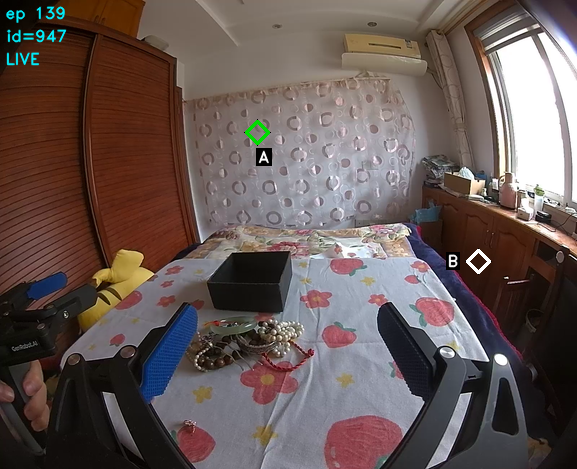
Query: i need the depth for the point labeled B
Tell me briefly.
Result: Relative to the camera, the point labeled B sits at a depth of 1.11 meters.
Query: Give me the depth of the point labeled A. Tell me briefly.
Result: Along the camera's viewing axis, the point labeled A is 2.03 meters out.
